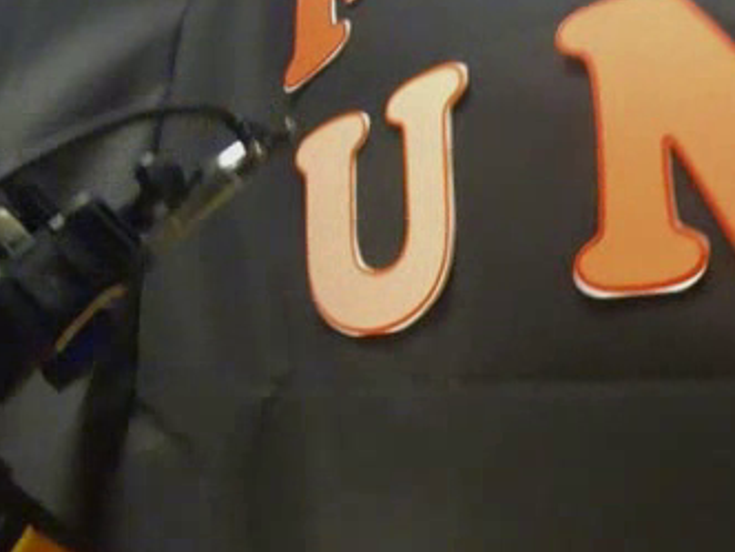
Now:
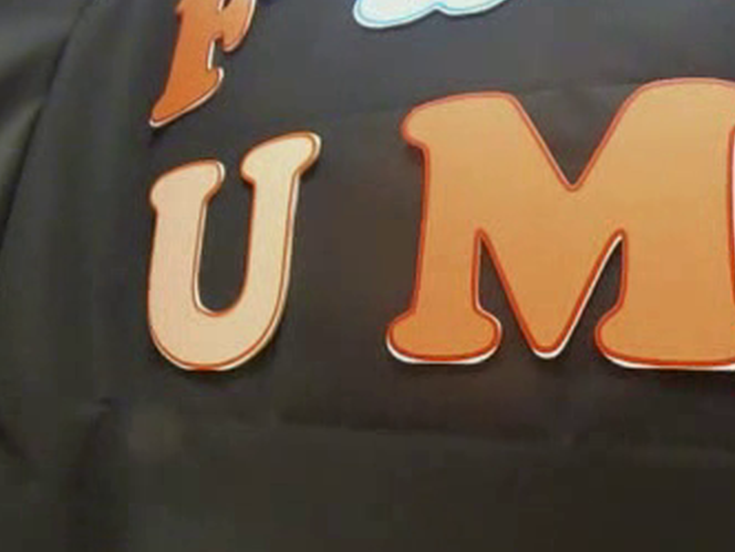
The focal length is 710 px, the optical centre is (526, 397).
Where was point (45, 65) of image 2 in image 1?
[162, 50]
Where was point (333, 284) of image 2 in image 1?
[505, 221]
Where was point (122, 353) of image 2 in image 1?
[285, 327]
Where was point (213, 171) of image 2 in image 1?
[357, 122]
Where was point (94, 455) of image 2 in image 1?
[265, 440]
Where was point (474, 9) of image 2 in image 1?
out of view
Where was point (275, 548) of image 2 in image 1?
[470, 527]
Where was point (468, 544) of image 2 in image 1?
[695, 509]
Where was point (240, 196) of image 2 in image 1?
[389, 142]
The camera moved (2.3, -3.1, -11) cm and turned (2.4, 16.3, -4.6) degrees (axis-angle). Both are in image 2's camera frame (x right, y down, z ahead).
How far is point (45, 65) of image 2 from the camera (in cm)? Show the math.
Same point in image 1: (162, 50)
Lens distortion: too large to triangulate
Depth: about 90.2 cm
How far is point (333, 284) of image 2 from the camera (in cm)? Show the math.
Same point in image 1: (505, 221)
Lens distortion: too large to triangulate
Depth: about 74.2 cm
